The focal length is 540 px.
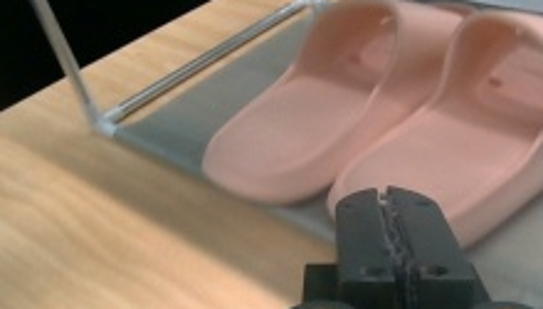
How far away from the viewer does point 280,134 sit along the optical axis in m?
0.342

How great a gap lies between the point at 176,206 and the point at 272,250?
0.083m

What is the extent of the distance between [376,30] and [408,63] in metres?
0.049

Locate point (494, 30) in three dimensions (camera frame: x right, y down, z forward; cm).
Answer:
(14.2, -7.8, 33.3)

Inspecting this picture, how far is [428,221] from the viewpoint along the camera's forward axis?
0.094m

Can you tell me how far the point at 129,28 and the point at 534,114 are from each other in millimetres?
1030

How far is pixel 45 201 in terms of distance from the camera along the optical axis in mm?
394

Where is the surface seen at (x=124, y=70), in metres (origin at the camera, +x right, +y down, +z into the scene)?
(-0.135, -0.078, 0.534)

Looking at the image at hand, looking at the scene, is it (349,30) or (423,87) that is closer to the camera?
(423,87)

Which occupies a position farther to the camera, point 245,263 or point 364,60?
point 364,60

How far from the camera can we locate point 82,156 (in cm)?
43.0

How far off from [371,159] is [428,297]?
0.779ft

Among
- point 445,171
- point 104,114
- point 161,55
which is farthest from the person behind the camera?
point 161,55

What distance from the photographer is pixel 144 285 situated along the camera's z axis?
1.024ft

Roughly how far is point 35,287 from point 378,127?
0.748ft

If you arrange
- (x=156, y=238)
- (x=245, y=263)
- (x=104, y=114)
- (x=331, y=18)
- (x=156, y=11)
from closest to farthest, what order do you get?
(x=245, y=263) < (x=156, y=238) < (x=331, y=18) < (x=104, y=114) < (x=156, y=11)

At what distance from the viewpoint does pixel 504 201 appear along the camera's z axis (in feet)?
0.895

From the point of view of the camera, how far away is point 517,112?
330mm

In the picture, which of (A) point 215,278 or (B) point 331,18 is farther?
(B) point 331,18

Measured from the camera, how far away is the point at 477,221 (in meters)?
0.266

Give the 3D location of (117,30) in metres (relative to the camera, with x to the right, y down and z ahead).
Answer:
(-0.315, -0.254, 1.192)

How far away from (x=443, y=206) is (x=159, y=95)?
11.51 inches

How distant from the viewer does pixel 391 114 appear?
0.343 m
